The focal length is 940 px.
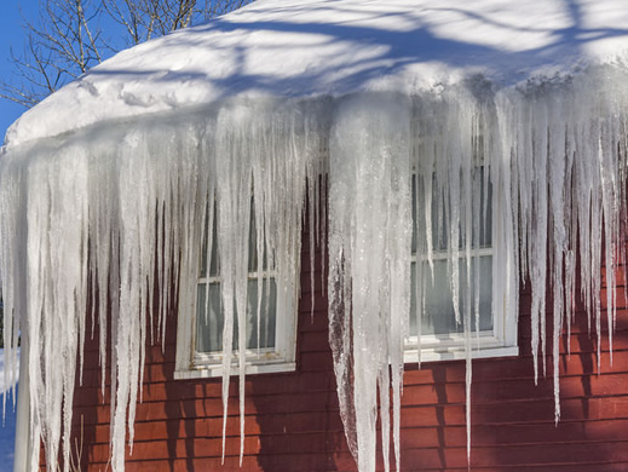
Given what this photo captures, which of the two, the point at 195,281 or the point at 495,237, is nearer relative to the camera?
the point at 495,237

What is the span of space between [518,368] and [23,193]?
298 centimetres

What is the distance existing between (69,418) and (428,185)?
8.65 ft

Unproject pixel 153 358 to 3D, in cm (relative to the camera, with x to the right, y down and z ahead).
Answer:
(-108, 82, 634)

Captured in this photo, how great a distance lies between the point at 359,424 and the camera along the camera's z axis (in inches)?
189

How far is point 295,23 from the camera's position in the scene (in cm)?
553

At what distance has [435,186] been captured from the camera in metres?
5.46

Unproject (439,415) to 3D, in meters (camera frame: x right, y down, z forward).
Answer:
(0.73, 1.04, 5.42)

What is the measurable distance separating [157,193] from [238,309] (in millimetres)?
826

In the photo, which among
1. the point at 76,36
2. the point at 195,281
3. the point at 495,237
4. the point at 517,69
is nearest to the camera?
the point at 517,69

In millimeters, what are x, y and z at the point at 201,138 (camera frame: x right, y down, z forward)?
(-591, -512, 4937)

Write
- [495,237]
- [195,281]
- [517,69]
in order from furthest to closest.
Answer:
[195,281]
[495,237]
[517,69]

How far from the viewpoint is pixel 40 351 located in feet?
19.4

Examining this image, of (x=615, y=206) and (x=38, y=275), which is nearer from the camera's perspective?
(x=615, y=206)

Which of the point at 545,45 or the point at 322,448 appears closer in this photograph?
the point at 545,45

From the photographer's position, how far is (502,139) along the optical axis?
4.37 m

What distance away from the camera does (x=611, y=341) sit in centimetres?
504

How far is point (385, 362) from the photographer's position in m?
4.61

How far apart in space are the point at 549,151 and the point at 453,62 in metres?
0.65

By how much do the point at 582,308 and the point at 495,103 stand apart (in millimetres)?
1488

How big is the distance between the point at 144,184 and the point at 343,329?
1.37 m

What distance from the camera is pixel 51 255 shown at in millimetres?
5321

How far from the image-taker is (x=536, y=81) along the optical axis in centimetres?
419
